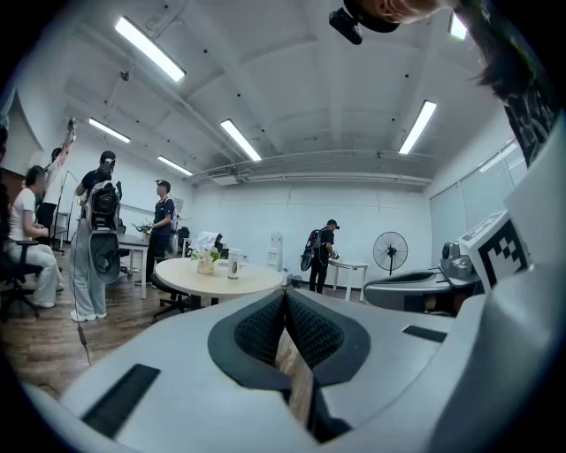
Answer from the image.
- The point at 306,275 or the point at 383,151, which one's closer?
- the point at 383,151
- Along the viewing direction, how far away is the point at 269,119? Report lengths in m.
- 2.67 m
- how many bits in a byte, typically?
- 8 bits
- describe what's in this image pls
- A fisheye view from a gripper shows a bright white room with a wood-look floor, where several people, some wearing backpacks, stand or sit around tables, with a large fan near the back wall.
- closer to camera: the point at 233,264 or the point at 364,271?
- the point at 233,264
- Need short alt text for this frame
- Gripper's view of people in a bright workroom
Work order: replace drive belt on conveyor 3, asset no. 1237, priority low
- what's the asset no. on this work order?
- 1237
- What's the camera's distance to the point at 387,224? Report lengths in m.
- 2.98 m
